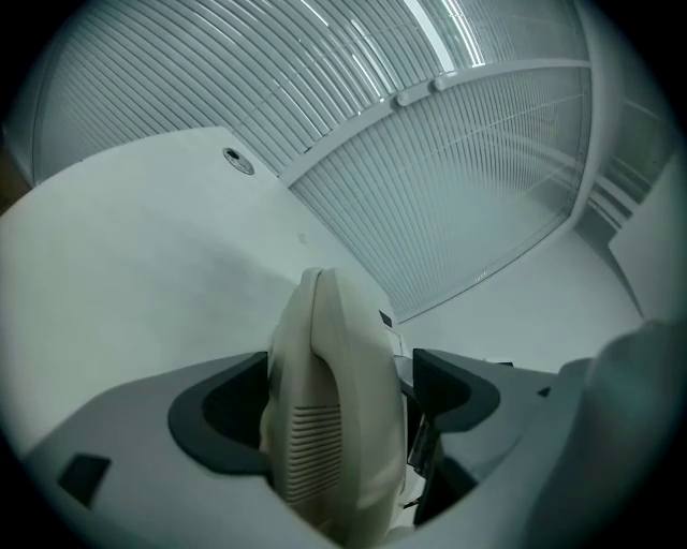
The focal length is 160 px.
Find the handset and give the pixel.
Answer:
(334,419)

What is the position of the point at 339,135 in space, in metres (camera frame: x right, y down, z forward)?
(-0.009, -0.301, 0.288)

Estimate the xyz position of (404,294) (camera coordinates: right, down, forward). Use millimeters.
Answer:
(327, 111, 846)

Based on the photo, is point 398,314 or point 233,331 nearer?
point 233,331

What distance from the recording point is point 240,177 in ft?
0.701

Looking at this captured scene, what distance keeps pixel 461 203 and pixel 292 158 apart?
0.554 metres

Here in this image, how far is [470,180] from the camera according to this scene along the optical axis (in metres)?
0.409

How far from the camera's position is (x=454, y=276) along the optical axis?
0.806 meters

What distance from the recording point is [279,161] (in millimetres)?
316

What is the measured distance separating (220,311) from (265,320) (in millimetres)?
44

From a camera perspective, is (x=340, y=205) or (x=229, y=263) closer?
(x=229, y=263)

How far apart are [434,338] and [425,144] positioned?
104.6 centimetres

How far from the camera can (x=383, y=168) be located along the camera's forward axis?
1.223 ft

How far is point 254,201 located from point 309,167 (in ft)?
0.597

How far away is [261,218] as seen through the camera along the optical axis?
0.713ft

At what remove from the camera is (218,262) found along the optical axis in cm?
12.5

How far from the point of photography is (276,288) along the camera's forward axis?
17.8 cm

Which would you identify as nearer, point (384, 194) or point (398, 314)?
point (384, 194)
